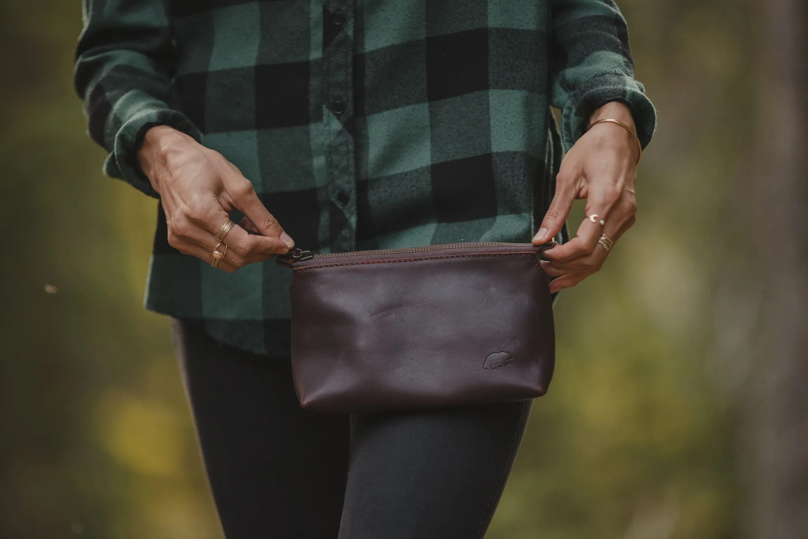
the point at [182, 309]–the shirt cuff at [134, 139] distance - 18 cm.
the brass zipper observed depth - 95 cm.
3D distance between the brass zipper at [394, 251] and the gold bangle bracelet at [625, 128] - 22 cm.
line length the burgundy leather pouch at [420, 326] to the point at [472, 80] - 23 cm.
